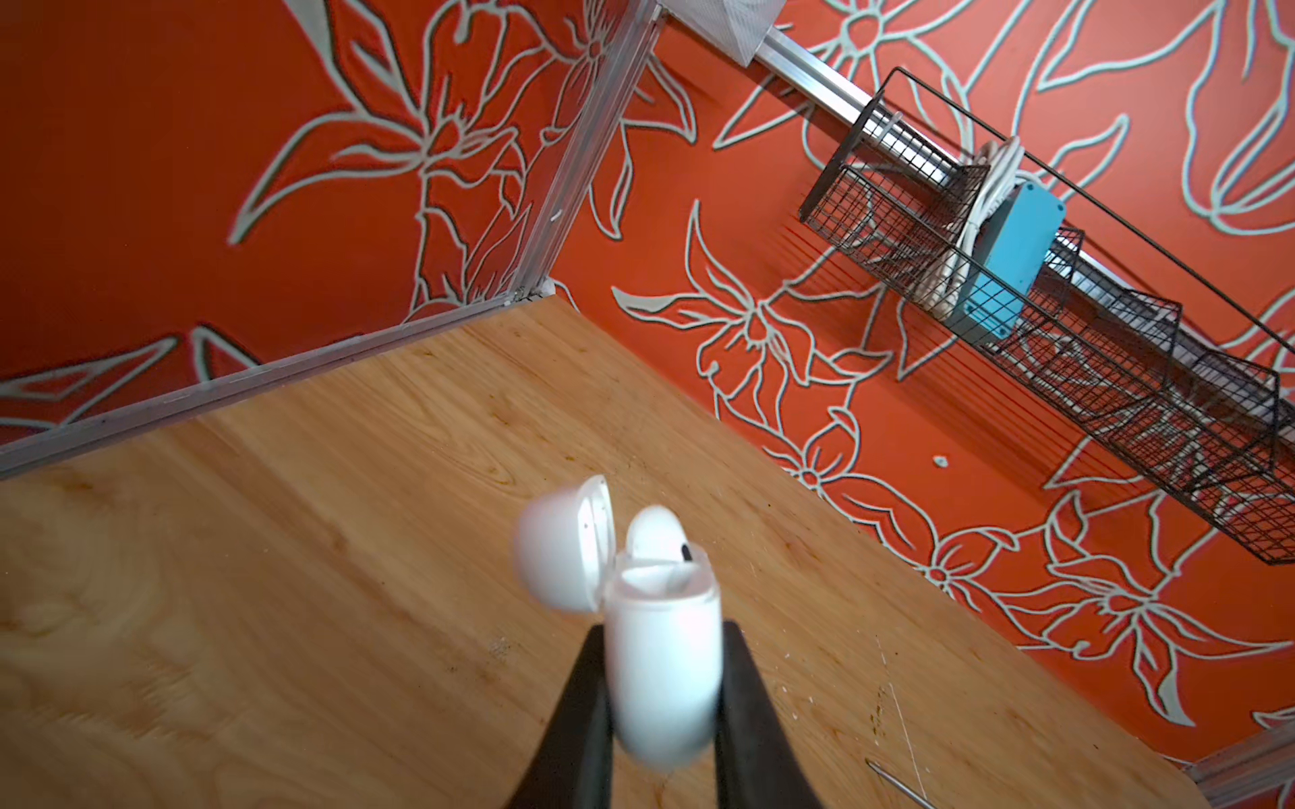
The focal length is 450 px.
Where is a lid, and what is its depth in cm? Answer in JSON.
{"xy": [560, 547], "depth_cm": 8.4}
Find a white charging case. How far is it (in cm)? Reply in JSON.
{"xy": [662, 673], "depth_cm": 7.2}
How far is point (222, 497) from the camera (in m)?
0.25
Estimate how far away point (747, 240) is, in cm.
60.5
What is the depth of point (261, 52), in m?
0.25
